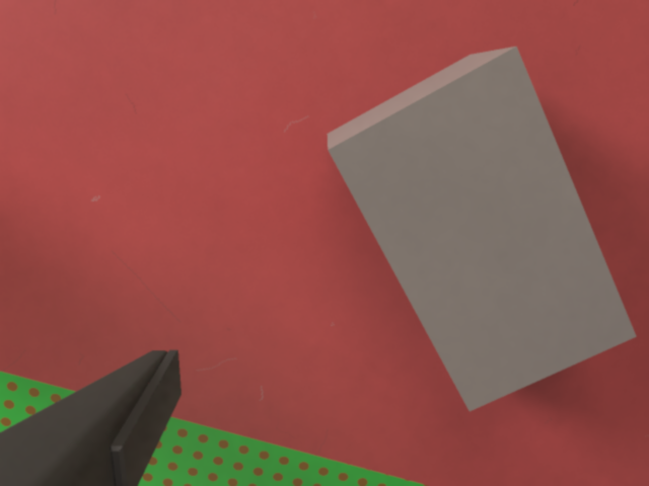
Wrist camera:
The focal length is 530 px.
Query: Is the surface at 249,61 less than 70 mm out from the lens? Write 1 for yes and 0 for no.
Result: 0
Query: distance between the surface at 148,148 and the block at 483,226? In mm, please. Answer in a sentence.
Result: Taking depth into account, the surface at 148,148 and the block at 483,226 are 117 mm apart.
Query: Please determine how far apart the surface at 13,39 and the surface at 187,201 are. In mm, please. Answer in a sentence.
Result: In the real scene, the surface at 13,39 and the surface at 187,201 are separated by 77 mm, point to point.
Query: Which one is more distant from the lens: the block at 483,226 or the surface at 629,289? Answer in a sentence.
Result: Given the block at 483,226 and the surface at 629,289, the farther one from the lens is the surface at 629,289.
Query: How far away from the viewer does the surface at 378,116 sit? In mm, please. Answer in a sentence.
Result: The photo places the surface at 378,116 at a depth of 150 mm.
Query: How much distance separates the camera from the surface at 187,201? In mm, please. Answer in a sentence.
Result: The surface at 187,201 is at a depth of 192 mm.
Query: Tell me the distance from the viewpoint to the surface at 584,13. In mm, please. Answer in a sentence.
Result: The surface at 584,13 has a depth from the camera of 173 mm.
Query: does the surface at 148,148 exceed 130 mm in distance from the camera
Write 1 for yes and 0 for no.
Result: 1
